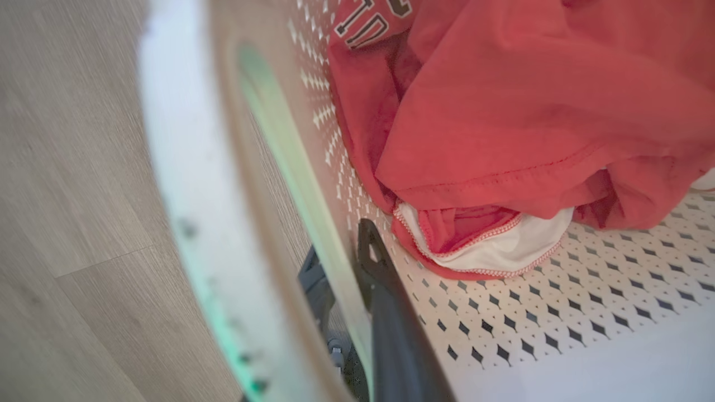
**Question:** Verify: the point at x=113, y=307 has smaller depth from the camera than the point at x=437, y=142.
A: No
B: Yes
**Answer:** A

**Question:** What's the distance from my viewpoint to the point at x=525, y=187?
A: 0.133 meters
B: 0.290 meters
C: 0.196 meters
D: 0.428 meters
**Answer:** A

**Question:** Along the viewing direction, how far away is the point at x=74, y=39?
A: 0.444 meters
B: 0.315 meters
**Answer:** B

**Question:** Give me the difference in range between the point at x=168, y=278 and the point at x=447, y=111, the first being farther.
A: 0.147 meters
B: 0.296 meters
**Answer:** B

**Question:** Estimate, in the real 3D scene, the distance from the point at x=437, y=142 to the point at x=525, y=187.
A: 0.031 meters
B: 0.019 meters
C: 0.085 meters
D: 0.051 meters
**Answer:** D

